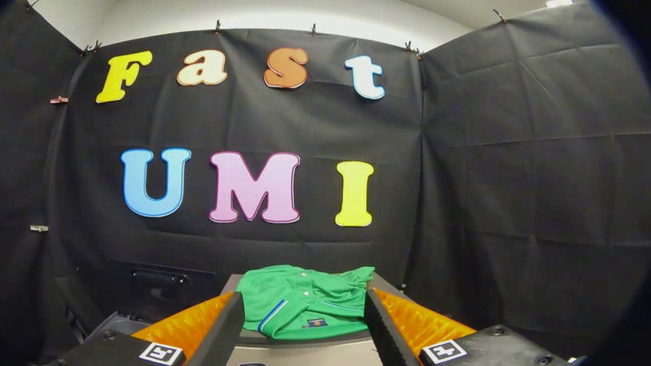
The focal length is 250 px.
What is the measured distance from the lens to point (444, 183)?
0.990 metres

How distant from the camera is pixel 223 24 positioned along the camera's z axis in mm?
1003

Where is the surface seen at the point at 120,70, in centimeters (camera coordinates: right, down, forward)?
(-101.9, -67.1, 81.9)

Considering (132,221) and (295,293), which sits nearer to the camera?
(295,293)

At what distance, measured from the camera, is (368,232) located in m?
1.047

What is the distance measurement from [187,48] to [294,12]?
648 mm

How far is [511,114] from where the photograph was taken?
2.209 feet

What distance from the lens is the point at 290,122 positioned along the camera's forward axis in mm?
1021

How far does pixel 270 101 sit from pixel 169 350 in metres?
1.077

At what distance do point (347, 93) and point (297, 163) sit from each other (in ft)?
1.452

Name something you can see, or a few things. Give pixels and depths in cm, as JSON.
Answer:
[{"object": "green shirt", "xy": [305, 301], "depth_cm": 39.0}]

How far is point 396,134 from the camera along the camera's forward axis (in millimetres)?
1121

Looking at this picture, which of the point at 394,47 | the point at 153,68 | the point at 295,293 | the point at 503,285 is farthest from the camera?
the point at 394,47

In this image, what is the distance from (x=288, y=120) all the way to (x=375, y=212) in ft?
1.922

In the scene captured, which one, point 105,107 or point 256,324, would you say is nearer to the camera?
point 256,324

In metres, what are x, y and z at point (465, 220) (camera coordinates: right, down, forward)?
(0.543, 0.162, 0.856)

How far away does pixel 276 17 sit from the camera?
1087mm

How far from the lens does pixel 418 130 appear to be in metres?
1.143
